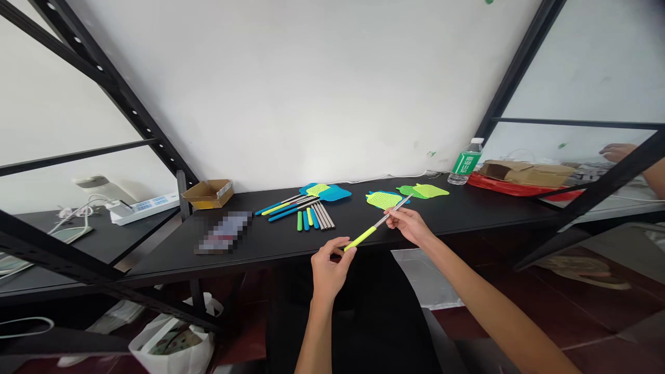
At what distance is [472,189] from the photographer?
2.146 ft

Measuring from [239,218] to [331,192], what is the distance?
32.0cm

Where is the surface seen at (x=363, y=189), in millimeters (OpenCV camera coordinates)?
(110, 12, 652)

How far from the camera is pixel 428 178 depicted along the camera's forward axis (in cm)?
74.7

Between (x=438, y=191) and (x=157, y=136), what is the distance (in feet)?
3.108

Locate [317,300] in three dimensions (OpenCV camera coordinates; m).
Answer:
(-0.033, 0.264, 0.292)

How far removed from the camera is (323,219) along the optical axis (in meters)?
0.481

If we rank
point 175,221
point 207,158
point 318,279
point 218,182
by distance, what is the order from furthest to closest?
1. point 218,182
2. point 207,158
3. point 175,221
4. point 318,279

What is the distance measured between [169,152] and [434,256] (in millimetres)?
856

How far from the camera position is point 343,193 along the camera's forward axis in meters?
0.612

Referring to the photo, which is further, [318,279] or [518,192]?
[518,192]

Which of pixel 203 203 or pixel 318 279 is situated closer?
pixel 318 279

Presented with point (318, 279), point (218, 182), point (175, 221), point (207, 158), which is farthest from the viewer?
point (218, 182)

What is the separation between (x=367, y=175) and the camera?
2.374ft

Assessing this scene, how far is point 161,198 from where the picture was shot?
2.010 ft

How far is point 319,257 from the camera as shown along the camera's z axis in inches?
12.53

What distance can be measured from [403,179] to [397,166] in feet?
0.284

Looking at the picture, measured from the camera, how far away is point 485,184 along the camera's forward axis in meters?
0.610

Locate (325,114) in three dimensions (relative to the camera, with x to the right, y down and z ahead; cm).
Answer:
(-4.0, -35.4, 60.5)

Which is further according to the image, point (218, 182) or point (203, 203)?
point (218, 182)

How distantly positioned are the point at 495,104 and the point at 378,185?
1.786ft

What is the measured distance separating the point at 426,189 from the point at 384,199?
0.635 ft

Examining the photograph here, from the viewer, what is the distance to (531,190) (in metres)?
0.540
